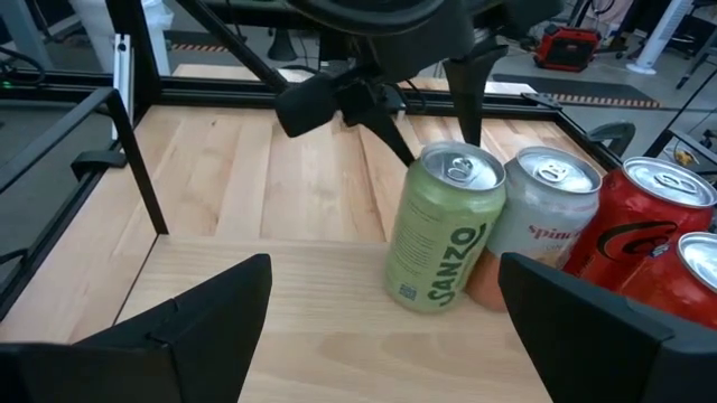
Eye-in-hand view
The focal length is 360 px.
- required jaw opening for the green can at [454, 189] (millimeters): 62
- depth to the red can at [658, 199] (millimeters): 226
